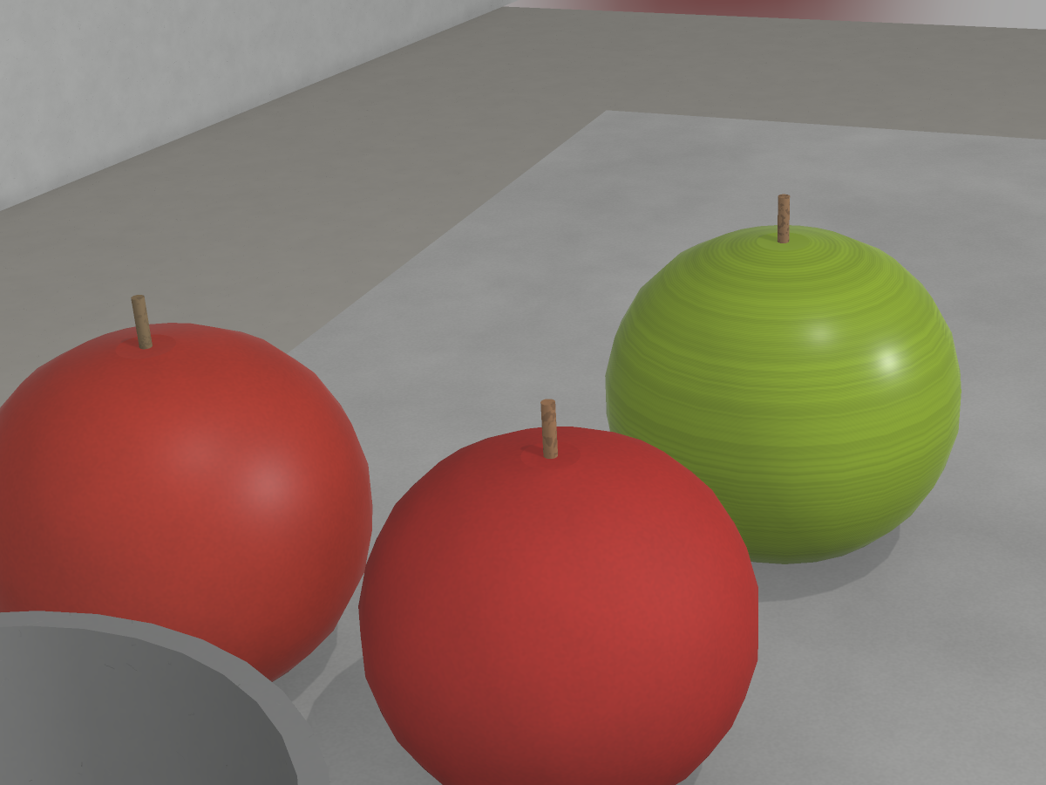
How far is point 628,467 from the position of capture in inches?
10.84

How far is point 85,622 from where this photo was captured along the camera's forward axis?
180 mm

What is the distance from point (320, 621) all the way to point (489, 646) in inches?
2.49

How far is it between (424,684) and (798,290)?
120 mm

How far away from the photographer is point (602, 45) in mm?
4470

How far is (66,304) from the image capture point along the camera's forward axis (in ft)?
9.60

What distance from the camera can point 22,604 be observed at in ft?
0.97

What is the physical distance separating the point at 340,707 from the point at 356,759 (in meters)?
0.02

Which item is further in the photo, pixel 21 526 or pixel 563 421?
pixel 563 421

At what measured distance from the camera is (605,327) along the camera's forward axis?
49.2 centimetres

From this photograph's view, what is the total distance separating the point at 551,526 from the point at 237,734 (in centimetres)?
10.0

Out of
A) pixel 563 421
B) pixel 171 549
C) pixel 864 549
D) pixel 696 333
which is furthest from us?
pixel 563 421

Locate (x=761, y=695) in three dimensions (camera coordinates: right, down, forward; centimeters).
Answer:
(4.7, 6.0, 32.2)

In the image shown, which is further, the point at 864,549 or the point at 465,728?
the point at 864,549

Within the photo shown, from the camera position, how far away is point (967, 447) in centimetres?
41.1

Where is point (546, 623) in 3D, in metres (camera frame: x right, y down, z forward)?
(0.004, 0.037, 0.256)

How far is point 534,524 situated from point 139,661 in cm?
9.6

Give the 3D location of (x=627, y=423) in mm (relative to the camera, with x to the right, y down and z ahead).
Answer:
(22, 7, 347)

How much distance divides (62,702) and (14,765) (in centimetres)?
1.1

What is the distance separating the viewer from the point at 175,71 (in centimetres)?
381.1

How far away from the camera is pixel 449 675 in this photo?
0.26 m

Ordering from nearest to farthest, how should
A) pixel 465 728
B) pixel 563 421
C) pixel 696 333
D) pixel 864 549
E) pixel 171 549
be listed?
1. pixel 465 728
2. pixel 171 549
3. pixel 696 333
4. pixel 864 549
5. pixel 563 421
